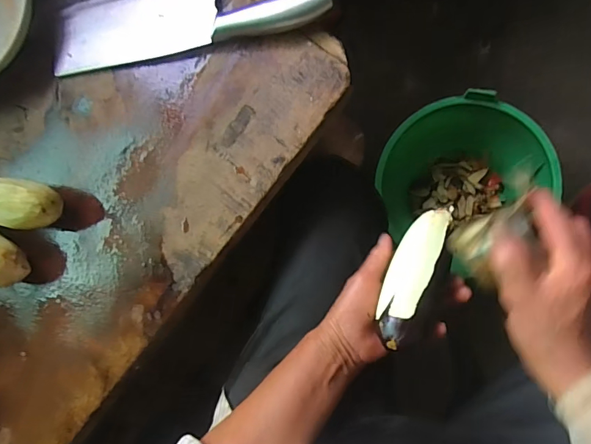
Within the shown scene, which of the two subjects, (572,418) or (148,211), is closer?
(572,418)

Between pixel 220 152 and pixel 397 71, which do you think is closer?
pixel 220 152

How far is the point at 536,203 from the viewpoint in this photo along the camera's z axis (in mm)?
299

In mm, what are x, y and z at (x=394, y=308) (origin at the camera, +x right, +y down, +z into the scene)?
(84, 72, 341)

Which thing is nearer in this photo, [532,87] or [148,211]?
[148,211]

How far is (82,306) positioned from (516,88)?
905 mm

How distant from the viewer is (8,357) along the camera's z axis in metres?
0.45

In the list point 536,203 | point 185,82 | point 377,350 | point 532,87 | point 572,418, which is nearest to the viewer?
point 572,418

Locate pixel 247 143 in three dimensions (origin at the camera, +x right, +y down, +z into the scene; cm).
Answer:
(-4.3, -7.2, 39.2)

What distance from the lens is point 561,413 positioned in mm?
271

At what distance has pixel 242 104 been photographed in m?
0.40

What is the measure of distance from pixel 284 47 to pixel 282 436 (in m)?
0.34

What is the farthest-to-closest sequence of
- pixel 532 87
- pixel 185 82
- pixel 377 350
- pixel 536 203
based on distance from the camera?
pixel 532 87
pixel 185 82
pixel 377 350
pixel 536 203

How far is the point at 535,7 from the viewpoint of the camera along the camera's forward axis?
85.0 cm

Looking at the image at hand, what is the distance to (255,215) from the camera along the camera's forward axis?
1.287ft

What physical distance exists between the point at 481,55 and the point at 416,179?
0.32m

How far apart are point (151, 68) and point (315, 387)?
334 millimetres

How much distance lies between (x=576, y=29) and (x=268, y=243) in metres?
0.79

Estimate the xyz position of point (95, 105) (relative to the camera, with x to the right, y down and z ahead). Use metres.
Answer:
(-0.196, -0.115, 0.434)

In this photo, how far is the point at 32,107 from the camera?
0.45 metres

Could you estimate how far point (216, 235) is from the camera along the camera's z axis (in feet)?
1.28

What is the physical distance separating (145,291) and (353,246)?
204 mm

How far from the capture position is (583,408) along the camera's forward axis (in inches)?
10.12
